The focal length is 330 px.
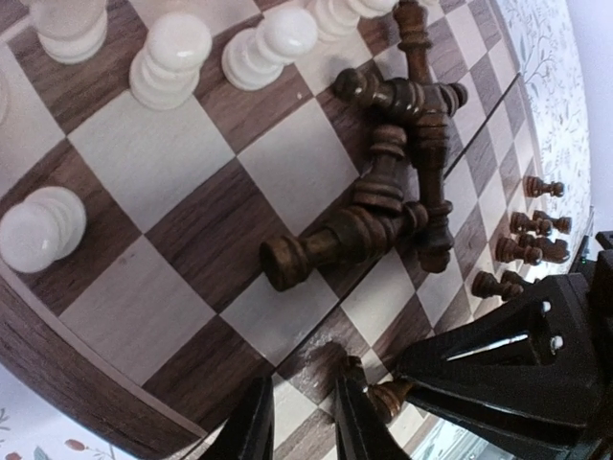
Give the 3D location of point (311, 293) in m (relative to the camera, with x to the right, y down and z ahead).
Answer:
(0.002, 0.021, 0.100)

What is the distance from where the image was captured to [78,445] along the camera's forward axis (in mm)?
85

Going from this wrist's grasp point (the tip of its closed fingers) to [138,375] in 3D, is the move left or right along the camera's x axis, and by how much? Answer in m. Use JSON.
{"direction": "left", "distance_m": 0.045}

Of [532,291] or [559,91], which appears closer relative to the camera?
[532,291]

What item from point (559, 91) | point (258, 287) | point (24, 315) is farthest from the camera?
point (559, 91)

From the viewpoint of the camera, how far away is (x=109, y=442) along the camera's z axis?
2.75 inches

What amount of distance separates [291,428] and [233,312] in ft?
0.183

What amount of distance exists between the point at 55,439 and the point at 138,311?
0.260ft

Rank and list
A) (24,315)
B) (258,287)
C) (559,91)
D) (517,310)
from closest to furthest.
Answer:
(24,315), (258,287), (517,310), (559,91)

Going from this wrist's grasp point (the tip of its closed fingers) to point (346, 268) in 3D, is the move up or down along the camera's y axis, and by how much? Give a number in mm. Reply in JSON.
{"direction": "up", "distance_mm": 38}

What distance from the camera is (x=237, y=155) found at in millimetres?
82

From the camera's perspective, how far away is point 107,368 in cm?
6.9

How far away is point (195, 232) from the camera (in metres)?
0.079

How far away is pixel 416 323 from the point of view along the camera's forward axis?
0.441 feet

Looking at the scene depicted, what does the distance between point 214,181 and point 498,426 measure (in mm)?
131

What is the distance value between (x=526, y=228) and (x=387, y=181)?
14.2cm

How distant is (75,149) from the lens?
60 mm

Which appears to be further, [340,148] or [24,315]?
[340,148]

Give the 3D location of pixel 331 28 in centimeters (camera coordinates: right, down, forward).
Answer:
(0.8, -5.8, 8.5)

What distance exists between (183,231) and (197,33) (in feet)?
0.153

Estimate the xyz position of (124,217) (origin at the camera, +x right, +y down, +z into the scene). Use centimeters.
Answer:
(-4.2, -0.2, 6.8)

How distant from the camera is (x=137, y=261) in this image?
2.81 inches

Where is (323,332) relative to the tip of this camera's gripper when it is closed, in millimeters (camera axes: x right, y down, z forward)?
(6, -16, 12)

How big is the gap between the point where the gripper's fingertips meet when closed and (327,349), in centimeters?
1.8

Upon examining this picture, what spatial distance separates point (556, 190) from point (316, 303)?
18.9 cm

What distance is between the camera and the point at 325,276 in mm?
102
